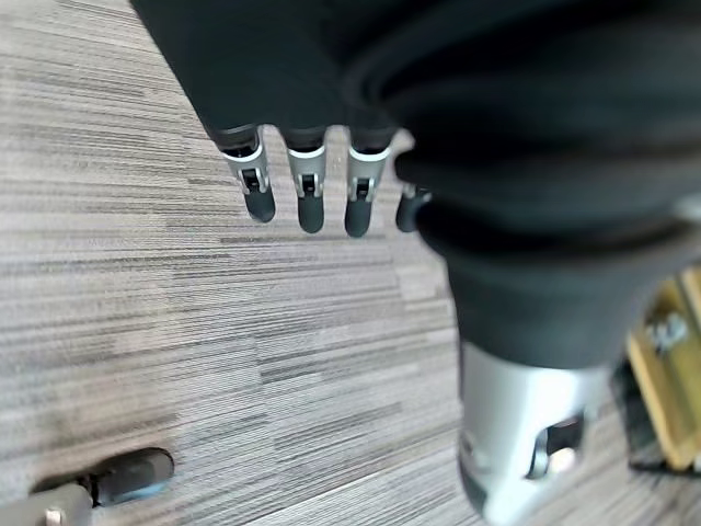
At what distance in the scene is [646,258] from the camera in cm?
5.0

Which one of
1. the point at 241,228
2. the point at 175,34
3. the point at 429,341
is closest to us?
the point at 175,34

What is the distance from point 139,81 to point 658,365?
1.442 meters

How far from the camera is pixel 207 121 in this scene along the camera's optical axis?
0.281 ft

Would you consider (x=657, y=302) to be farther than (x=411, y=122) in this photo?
Yes

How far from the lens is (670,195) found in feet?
0.151

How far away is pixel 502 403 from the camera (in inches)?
2.78

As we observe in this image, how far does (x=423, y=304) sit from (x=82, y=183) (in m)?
0.692

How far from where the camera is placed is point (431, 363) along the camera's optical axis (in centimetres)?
78.4

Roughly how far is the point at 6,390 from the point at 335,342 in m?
0.492

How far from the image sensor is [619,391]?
1.090 meters

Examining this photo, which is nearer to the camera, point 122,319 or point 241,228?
point 122,319

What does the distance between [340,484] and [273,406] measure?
0.195 metres

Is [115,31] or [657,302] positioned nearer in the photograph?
[115,31]

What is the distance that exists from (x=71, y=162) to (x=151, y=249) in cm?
18.1

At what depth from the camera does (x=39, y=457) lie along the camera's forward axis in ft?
1.494

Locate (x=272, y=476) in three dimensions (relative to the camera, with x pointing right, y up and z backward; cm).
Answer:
(-14.5, -32.7, -57.8)

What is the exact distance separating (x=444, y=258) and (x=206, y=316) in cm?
59.3

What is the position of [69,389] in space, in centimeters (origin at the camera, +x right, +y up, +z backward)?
(-41.3, -15.2, -48.6)

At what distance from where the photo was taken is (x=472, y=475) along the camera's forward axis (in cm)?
8.1

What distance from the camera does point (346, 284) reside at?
0.729 metres

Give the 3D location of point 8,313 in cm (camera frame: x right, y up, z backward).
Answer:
(-49.2, -4.3, -47.3)

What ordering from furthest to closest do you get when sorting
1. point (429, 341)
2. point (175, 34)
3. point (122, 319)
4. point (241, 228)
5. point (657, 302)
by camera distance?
1. point (657, 302)
2. point (429, 341)
3. point (241, 228)
4. point (122, 319)
5. point (175, 34)
